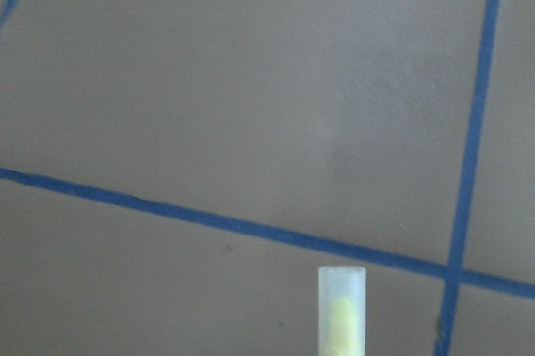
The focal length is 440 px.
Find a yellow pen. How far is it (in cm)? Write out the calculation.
Location: (342, 283)
Edge pixels: (319, 347), (364, 347)
Size in pixels = 364 − 319 = 45 px
True size ≈ 1.4 cm
Depth = focal length × true size ÷ size in pixels = 440 × 1.4 ÷ 45 = 13.7 cm
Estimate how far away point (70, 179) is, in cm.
34.1
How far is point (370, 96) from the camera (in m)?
0.34
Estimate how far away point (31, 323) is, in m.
0.32
